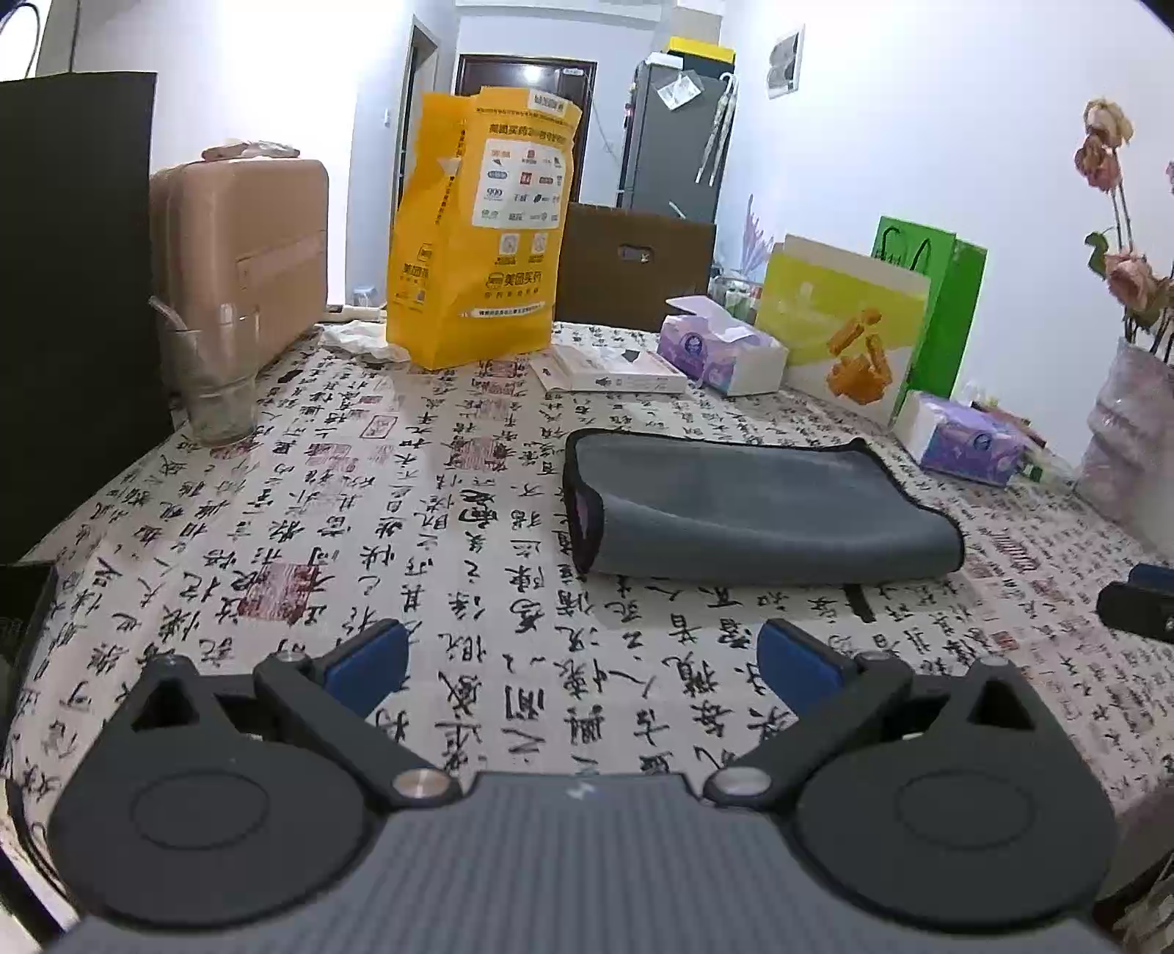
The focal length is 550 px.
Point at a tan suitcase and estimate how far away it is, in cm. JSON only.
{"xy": [243, 250], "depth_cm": 39.8}
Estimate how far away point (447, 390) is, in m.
0.518
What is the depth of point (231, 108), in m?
1.868
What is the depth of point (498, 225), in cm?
49.2
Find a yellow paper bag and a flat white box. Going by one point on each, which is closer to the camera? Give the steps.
Yellow paper bag: pixel (481, 235), depth ~ 49.2 cm
Flat white box: pixel (610, 371), depth ~ 55.2 cm
Compare the depths: 49.2 < 55.2
Closer to the camera: yellow paper bag
